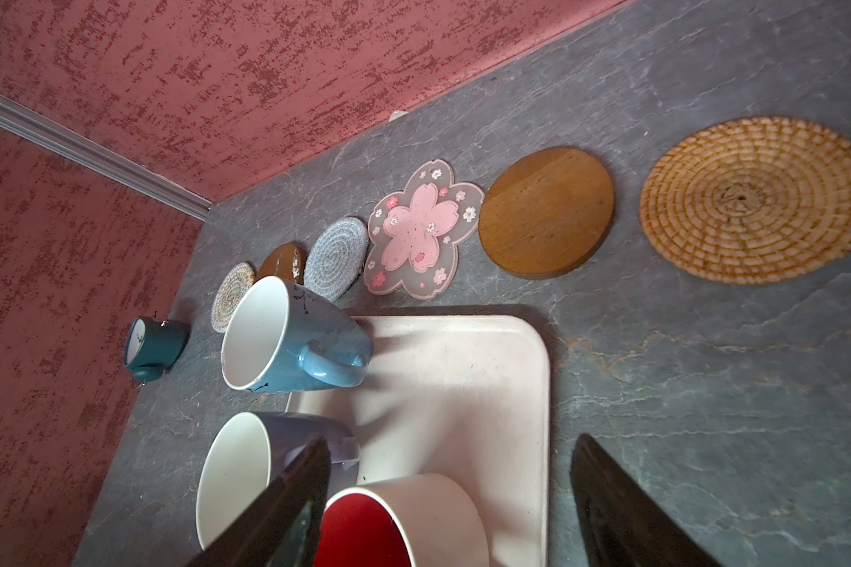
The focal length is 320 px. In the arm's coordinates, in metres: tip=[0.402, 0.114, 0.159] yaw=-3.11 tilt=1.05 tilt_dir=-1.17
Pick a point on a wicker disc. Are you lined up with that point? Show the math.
Wicker disc: pixel (759, 196)
Spot straight below the gripper: (567, 457)
Gap right in the image ≈ 0.137 m
Gap up in the image ≈ 0.132 m
Image right, in the arm's axes = (cos(yaw), sin(yaw)) = (cos(-3.11), sin(-3.11)) = (-1.000, -0.032)
Image up, in the arm's axes = (-sin(yaw), cos(yaw)) = (0.032, -1.000)
Move = gap right * image right + gap up * image up = 0.137 * (-1.000, -0.032) + 0.132 * (0.032, -1.000) = (-0.133, -0.136) m
Target = tip + move = (0.402, 0.114) + (-0.133, -0.136) = (0.269, -0.022) m
Distance to move = sqrt((-0.133)^2 + (-0.136)^2) = 0.190 m
Lined up (within 0.02 m)? 0.190 >= 0.02, so no
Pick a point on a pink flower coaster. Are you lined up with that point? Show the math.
Pink flower coaster: pixel (424, 218)
Spot straight below the gripper: (567, 457)
Gap right in the image ≈ -0.110 m
Gap up in the image ≈ 0.209 m
Image right, in the arm's axes = (cos(yaw), sin(yaw)) = (cos(-3.11), sin(-3.11)) = (-1.000, -0.032)
Image up, in the arm's axes = (-sin(yaw), cos(yaw)) = (0.032, -1.000)
Move = gap right * image right + gap up * image up = -0.110 * (-1.000, -0.032) + 0.209 * (0.032, -1.000) = (0.117, -0.205) m
Target = tip + move = (0.402, 0.114) + (0.117, -0.205) = (0.519, -0.091) m
Distance to move = sqrt(0.117^2 + (-0.205)^2) = 0.236 m
Lined up (within 0.02 m)? 0.236 >= 0.02, so no
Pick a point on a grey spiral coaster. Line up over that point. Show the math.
Grey spiral coaster: pixel (339, 250)
Spot straight below the gripper: (567, 457)
Gap right in the image ≈ -0.235 m
Gap up in the image ≈ 0.208 m
Image right, in the arm's axes = (cos(yaw), sin(yaw)) = (cos(-3.11), sin(-3.11)) = (-1.000, -0.032)
Image up, in the arm's axes = (-sin(yaw), cos(yaw)) = (0.032, -1.000)
Move = gap right * image right + gap up * image up = -0.235 * (-1.000, -0.032) + 0.208 * (0.032, -1.000) = (0.242, -0.200) m
Target = tip + move = (0.402, 0.114) + (0.242, -0.200) = (0.644, -0.086) m
Distance to move = sqrt(0.242^2 + (-0.200)^2) = 0.314 m
Lined up before moving (within 0.02 m)? 0.314 >= 0.02, so no
